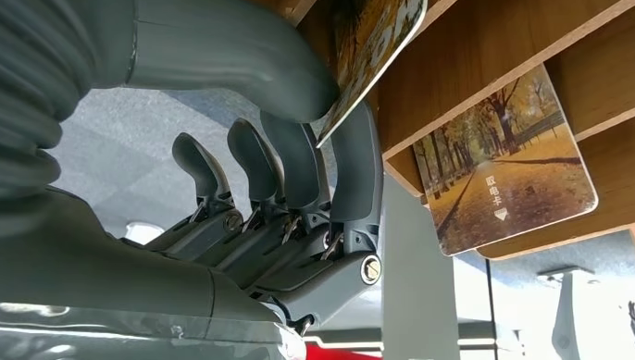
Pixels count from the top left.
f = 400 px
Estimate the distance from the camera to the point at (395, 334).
0.778 m
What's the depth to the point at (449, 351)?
0.766 m
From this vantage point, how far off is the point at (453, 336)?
0.782 m
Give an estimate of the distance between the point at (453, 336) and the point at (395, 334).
0.120 m
